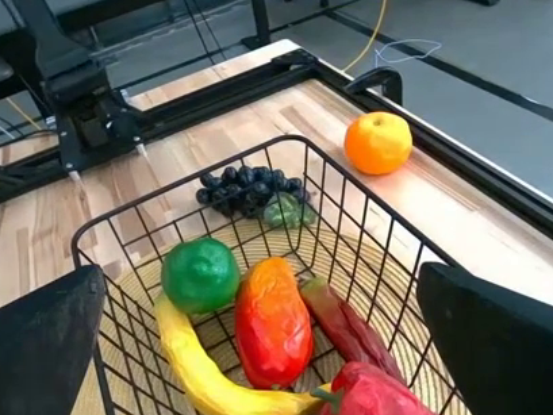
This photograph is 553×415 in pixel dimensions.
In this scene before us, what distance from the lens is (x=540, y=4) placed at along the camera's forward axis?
9.398 feet

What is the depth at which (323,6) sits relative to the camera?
11.223ft

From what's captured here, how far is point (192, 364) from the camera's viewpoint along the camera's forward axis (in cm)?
34.3

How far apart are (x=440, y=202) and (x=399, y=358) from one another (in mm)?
196

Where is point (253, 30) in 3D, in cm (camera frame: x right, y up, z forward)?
(-18.2, 134.7, 330.8)

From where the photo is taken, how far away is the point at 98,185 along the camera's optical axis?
0.612 metres

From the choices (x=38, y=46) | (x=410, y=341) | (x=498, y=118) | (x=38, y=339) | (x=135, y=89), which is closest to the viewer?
(x=38, y=339)

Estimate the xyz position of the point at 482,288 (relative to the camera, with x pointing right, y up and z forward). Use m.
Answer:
(0.041, -0.016, 0.092)

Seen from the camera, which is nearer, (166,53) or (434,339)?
(434,339)

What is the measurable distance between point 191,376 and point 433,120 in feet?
6.646

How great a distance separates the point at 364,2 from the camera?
11.065 feet

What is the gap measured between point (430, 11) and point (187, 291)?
3.235 meters

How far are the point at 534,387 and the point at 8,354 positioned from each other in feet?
0.278

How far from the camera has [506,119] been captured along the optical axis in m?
2.053

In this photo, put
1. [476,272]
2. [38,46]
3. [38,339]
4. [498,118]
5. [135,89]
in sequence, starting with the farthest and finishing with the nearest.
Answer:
[135,89] > [498,118] > [38,46] > [476,272] > [38,339]

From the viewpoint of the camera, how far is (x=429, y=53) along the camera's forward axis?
2.607m

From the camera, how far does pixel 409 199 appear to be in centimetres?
50.3

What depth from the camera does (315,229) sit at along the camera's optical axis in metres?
0.486

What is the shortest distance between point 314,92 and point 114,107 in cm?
31.5

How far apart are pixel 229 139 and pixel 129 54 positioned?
308.3 centimetres

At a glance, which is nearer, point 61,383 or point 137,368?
point 61,383

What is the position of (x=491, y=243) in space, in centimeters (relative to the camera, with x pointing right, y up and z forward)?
(20.4, -3.5, 44.4)

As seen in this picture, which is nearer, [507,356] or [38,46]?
[507,356]
